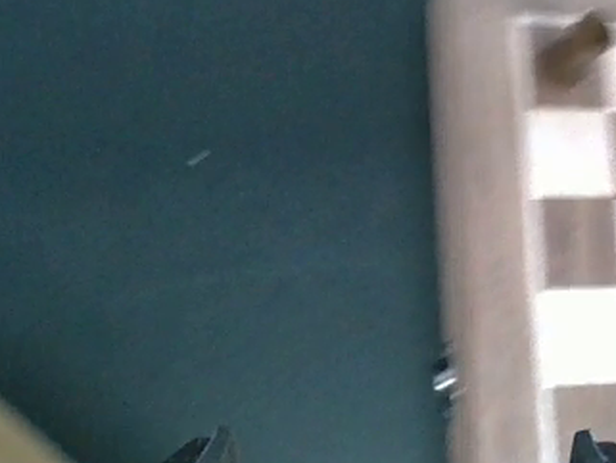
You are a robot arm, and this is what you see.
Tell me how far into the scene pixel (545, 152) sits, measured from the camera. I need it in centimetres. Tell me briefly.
Estimated at 24.5 cm.

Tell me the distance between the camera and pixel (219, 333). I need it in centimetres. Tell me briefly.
About 25.2 cm.

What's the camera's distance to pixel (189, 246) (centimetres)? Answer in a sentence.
It's roughly 25.6 cm from the lens.

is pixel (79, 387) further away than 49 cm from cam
No

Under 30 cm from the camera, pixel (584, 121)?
Yes

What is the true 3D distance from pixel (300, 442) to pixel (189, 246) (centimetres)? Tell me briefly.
Around 7.4 cm, point to point.

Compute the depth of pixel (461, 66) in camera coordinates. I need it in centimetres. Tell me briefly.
Close to 24.9 cm.

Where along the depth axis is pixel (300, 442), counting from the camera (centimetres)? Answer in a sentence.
Its depth is about 24.8 cm.

